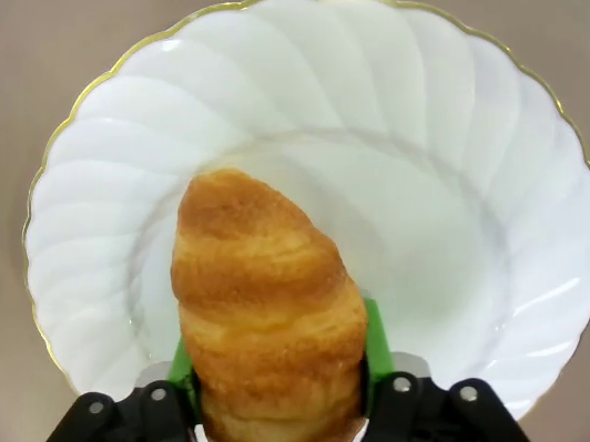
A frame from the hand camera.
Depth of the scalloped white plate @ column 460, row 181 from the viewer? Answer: I'd estimate 11.2 cm.
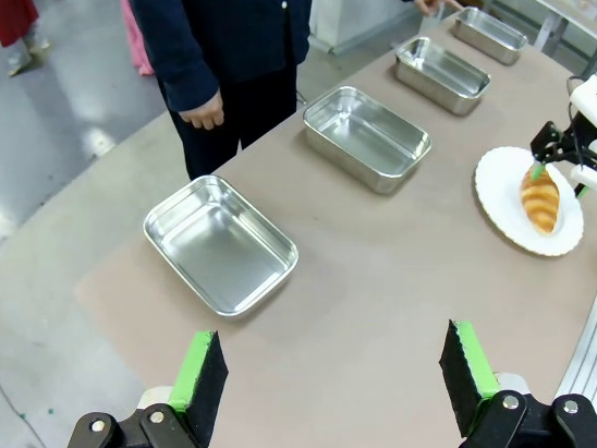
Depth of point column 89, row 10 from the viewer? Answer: I'd estimate 259.9 cm.
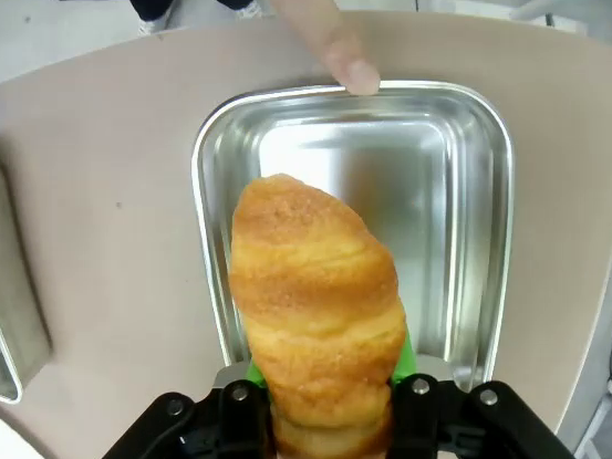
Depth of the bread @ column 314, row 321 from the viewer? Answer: I'd estimate 9.7 cm.
